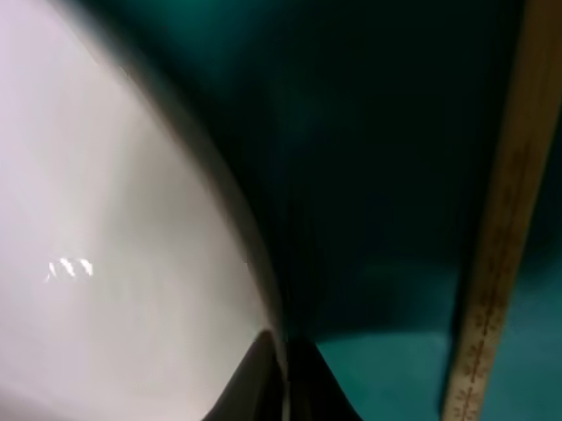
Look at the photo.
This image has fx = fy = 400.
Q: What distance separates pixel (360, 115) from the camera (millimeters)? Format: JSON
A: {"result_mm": 73}
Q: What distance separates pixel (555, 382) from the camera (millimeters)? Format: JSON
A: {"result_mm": 83}
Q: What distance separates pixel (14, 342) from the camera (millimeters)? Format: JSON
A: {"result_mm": 133}
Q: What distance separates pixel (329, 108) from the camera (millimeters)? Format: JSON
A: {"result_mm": 73}
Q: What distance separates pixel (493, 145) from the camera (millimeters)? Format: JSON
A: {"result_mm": 67}
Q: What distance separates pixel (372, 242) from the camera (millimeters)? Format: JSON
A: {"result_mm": 83}
